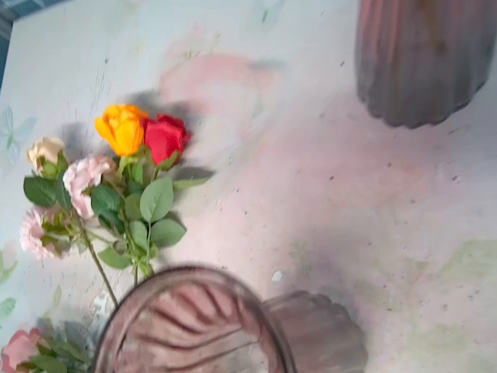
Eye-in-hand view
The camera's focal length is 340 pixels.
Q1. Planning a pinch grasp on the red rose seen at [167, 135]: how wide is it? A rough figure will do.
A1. 5 cm.

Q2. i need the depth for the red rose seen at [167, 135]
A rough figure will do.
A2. 39 cm.

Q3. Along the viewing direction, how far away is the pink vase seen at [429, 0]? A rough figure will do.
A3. 20 cm.

